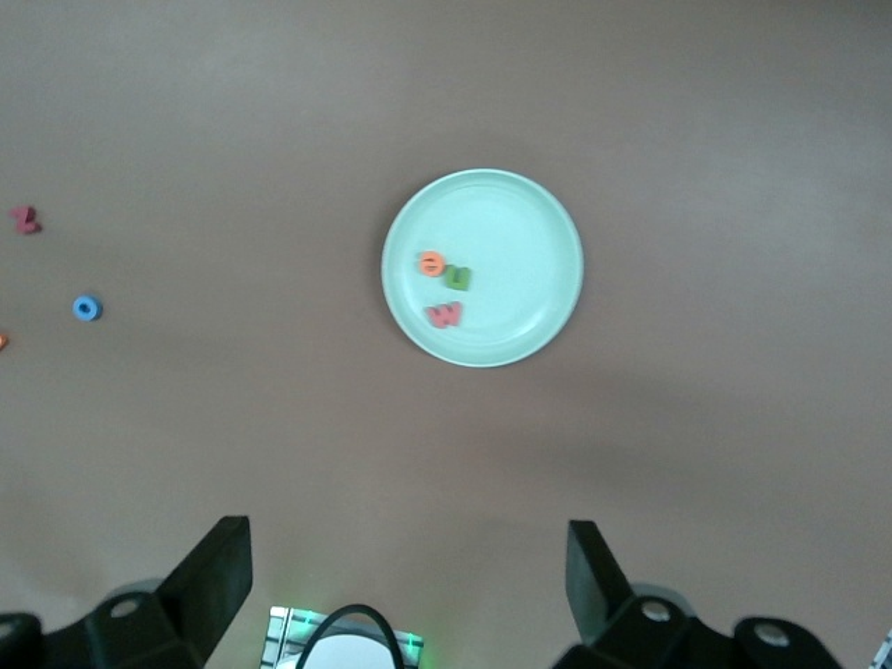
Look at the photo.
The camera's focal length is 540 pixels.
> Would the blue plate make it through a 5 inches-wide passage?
No.
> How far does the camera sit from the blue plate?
Roughly 22 inches.
